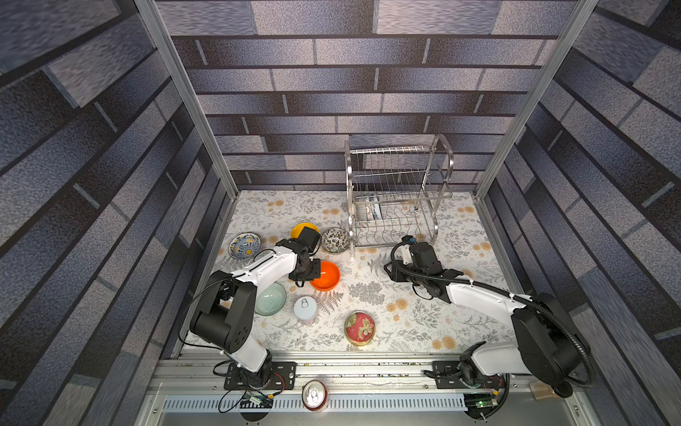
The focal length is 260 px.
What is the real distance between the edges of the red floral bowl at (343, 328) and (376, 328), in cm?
10.3
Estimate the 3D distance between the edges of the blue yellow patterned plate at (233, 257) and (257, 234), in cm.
12.6
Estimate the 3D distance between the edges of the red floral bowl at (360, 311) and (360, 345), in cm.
9.9
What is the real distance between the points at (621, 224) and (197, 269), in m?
1.301
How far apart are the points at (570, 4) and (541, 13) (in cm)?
7.1
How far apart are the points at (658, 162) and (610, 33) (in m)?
0.368
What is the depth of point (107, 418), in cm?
61.1
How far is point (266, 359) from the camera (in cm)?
66.0
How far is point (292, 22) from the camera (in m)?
0.756
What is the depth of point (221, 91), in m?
0.902
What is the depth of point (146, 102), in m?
0.720
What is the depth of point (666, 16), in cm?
53.6
